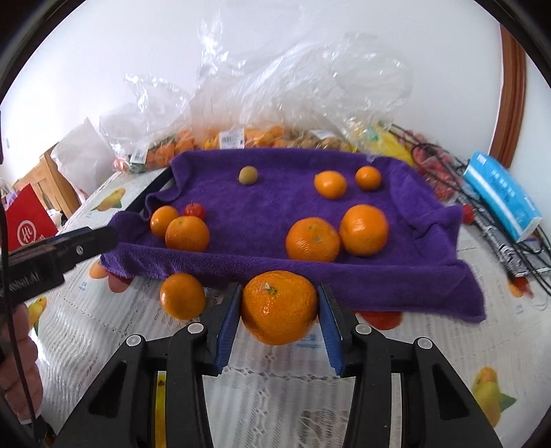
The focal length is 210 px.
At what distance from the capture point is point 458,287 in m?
0.120

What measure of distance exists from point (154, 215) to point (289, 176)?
7.10 inches

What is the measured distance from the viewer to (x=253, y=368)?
118 mm

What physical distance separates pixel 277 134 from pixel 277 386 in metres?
0.349

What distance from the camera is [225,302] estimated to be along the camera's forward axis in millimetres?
91

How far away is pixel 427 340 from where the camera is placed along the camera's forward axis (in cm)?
6.0

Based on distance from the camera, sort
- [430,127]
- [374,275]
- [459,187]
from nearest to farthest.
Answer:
1. [374,275]
2. [459,187]
3. [430,127]

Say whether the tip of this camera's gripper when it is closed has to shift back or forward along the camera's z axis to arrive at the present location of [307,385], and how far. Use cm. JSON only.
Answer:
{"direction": "back", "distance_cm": 2.1}

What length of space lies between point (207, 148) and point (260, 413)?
1.342ft

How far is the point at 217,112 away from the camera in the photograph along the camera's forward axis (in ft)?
0.962

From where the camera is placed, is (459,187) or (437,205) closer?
(437,205)

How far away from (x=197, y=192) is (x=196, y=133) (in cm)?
14.2

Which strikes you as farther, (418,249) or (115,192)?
(115,192)

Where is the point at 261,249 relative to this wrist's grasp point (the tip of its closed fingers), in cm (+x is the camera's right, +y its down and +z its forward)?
(-1.8, -2.3, 5.9)

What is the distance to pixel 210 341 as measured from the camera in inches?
2.70

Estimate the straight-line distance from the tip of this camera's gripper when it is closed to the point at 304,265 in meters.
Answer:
0.023

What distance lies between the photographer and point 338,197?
235 mm

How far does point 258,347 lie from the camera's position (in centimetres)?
12.9

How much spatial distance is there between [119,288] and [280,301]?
17.3 centimetres

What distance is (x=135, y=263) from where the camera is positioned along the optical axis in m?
0.152

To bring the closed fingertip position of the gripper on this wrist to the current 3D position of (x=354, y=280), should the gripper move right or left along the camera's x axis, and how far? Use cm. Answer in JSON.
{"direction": "right", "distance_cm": 4.7}

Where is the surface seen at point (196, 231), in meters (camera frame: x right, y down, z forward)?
(-0.071, -0.003, 0.171)

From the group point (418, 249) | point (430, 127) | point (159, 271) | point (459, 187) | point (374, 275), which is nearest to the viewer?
point (374, 275)

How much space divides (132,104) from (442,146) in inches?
26.23

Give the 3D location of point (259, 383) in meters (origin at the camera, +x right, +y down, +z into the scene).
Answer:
(-0.013, 0.094, 0.110)

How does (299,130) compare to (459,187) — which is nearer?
(459,187)

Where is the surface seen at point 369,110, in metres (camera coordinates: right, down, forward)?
(0.126, -0.174, 0.242)
